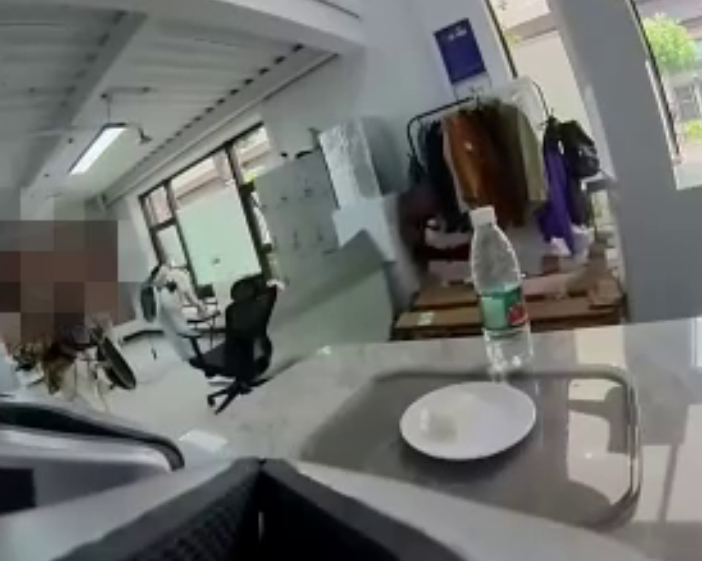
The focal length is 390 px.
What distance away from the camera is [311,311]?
3.530 m

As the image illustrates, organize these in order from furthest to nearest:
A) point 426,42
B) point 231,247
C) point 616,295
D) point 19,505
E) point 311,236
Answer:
point 231,247 → point 311,236 → point 426,42 → point 616,295 → point 19,505

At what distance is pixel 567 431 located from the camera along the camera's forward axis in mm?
391

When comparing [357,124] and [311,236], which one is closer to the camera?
[357,124]

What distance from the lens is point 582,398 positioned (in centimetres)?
43.5

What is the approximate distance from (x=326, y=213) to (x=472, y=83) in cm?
159.1

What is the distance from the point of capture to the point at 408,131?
3.019 meters

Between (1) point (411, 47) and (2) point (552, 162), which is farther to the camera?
(1) point (411, 47)

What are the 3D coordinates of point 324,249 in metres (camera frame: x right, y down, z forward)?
(-0.234, -0.276, 3.444)

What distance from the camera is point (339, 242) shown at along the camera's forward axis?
3343mm

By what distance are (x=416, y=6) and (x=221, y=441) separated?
135.87 inches

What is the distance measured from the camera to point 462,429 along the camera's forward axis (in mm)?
442

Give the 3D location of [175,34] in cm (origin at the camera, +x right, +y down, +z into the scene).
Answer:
(-122.3, -183.7, 233.4)

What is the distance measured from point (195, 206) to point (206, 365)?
305.2 cm

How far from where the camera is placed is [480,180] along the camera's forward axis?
2590 mm

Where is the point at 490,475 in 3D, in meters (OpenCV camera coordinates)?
(0.142, 0.189, 0.362)

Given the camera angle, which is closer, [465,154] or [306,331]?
[465,154]

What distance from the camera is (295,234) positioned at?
3599 millimetres

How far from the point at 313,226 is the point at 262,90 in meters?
1.598

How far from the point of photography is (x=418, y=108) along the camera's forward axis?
3.066 meters

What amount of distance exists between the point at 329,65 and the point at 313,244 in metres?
1.704

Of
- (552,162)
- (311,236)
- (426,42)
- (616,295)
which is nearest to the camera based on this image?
(616,295)

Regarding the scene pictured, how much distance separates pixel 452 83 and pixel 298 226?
180.5 cm
